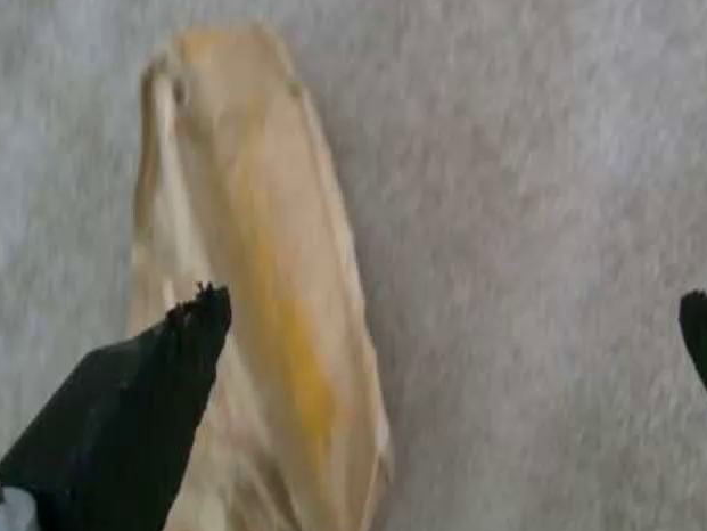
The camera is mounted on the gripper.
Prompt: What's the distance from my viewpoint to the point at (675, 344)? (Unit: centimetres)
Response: Maybe 22.7 cm.

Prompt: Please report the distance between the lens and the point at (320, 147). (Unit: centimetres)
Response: 23.1 cm or so.

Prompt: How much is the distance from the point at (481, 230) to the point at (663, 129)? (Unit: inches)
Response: My estimate is 3.8 in.

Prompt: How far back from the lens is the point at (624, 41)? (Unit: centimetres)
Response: The point at (624, 41) sits about 26.2 cm away.

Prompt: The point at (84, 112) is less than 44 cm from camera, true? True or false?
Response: True.

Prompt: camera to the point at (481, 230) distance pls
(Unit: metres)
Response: Depth: 0.247 m.

